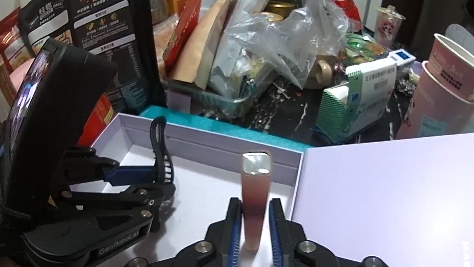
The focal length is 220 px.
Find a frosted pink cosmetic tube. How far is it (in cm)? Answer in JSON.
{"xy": [256, 164], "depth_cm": 9.3}
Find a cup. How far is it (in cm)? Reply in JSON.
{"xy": [436, 112], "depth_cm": 18.7}
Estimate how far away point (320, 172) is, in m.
0.162
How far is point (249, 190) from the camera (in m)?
0.100
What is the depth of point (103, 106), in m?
0.209
